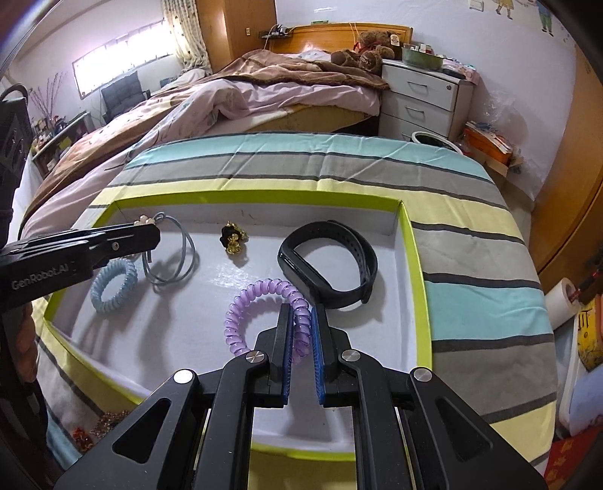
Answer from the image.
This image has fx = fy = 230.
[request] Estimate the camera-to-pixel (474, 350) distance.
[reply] 0.106 metres
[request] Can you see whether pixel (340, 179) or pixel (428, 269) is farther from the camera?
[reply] pixel (340, 179)
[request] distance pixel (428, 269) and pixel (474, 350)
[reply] 0.068 metres
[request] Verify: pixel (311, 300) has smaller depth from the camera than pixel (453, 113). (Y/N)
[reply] Y
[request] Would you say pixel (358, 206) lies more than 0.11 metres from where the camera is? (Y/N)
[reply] Y
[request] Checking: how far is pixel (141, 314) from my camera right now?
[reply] 0.139 metres
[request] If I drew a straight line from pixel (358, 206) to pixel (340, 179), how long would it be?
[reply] 0.073 metres
